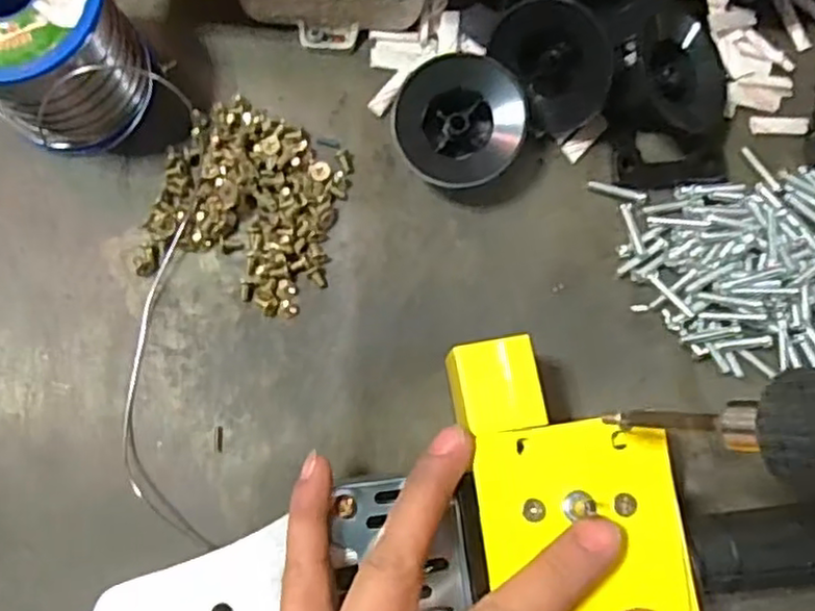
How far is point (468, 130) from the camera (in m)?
0.265
